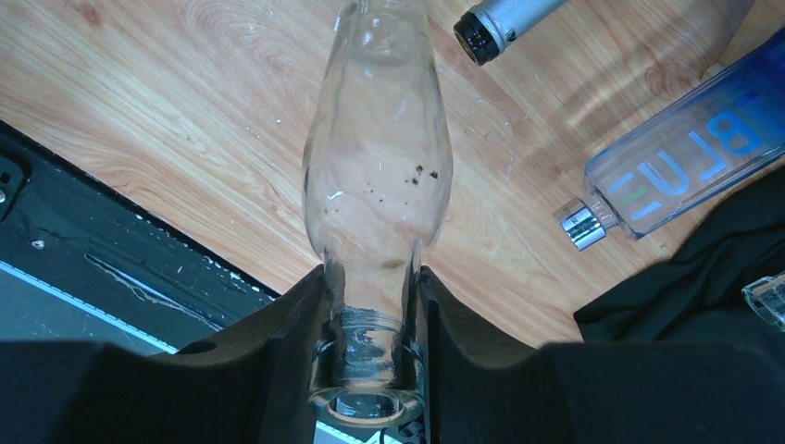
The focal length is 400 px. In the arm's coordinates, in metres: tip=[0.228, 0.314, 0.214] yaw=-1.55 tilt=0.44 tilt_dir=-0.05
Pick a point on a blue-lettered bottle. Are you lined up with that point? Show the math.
Blue-lettered bottle: at (685, 166)
Spot straight below the gripper: (372, 271)
Error right in the image ~ 0.206 m
Error up in the image ~ 0.002 m
Image right, in the arm's axes = (cos(yaw), sin(yaw)) = (cos(-1.55), sin(-1.55)) = (0.021, -1.000)
Image up, in the arm's axes = (-sin(yaw), cos(yaw)) = (1.000, 0.021)
Move = error right * image right + error up * image up = 0.206 * (0.021, -1.000) + 0.002 * (1.000, 0.021) = (0.006, -0.206) m
Goal = tip + move = (0.228, 0.314) + (0.006, -0.206) = (0.234, 0.108) m
Distance to move = sqrt(0.006**2 + (-0.206)**2) = 0.206 m
Lined up (within 0.02 m)? 0.206 >= 0.02, so no
